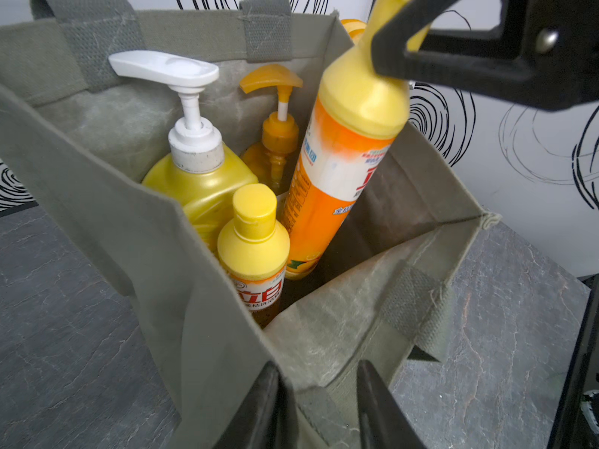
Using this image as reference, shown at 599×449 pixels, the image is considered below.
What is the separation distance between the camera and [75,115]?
6.05 inches

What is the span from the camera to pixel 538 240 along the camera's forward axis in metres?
0.55

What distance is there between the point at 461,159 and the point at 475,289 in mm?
341

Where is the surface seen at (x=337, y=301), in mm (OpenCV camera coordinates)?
(31, 57, 198)

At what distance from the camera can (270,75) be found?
0.20m

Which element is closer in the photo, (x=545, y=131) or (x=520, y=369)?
(x=520, y=369)

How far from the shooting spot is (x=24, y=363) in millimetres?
299

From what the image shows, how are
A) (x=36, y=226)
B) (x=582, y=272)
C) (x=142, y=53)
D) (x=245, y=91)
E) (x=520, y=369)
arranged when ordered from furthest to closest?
1. (x=582, y=272)
2. (x=36, y=226)
3. (x=520, y=369)
4. (x=245, y=91)
5. (x=142, y=53)

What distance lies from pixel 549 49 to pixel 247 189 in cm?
15.1

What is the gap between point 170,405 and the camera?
290 millimetres

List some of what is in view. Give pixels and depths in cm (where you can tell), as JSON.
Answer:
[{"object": "tilted orange bottle", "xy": [333, 175], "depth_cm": 15.8}, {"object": "shopping bag", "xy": [115, 233]}, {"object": "small yellow-capped bottle", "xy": [253, 241], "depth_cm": 17.3}, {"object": "orange-pump bottle", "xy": [271, 152], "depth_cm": 25.2}, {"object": "white-pump bottle", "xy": [201, 183], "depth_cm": 19.1}]

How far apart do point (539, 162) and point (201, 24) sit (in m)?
0.66

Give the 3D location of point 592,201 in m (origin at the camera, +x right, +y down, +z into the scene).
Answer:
(0.581, -0.043, 0.456)

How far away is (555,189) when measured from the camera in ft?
1.62

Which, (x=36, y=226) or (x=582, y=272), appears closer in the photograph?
(x=36, y=226)

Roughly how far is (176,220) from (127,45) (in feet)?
0.40

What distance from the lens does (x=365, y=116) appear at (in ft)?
0.41

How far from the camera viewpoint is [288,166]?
267 mm
